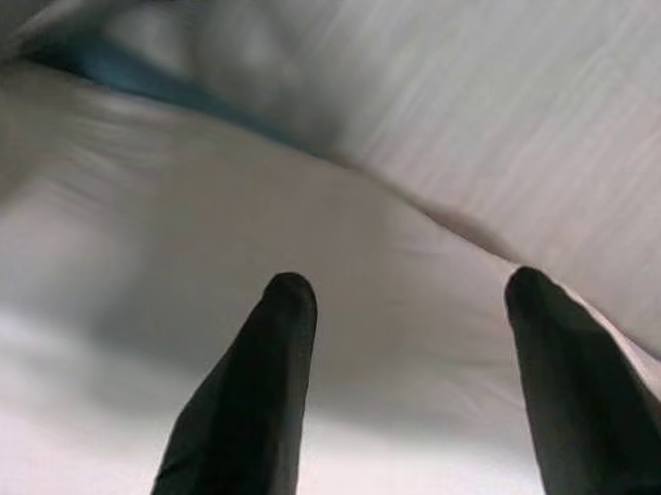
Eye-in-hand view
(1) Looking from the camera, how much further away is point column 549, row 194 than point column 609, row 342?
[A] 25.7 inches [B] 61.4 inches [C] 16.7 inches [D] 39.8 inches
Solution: [A]
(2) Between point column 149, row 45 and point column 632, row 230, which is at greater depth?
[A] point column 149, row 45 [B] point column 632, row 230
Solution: [B]
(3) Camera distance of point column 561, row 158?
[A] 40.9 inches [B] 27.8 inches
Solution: [B]
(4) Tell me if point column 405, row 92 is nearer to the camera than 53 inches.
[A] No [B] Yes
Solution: [B]
